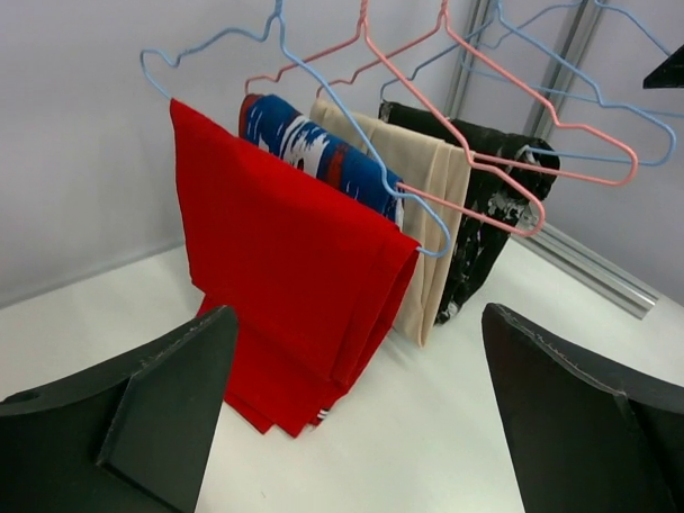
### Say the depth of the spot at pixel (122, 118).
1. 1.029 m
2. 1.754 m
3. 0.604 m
3. 0.604 m

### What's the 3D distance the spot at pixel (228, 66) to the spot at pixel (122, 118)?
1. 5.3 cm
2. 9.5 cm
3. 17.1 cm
3. 17.1 cm

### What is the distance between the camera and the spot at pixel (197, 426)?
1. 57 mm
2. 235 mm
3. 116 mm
3. 116 mm

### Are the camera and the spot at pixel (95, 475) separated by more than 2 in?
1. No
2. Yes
2. Yes

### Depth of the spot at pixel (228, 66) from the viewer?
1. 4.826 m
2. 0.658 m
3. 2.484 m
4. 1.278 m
2. 0.658 m

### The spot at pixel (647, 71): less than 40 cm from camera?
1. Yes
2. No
2. No

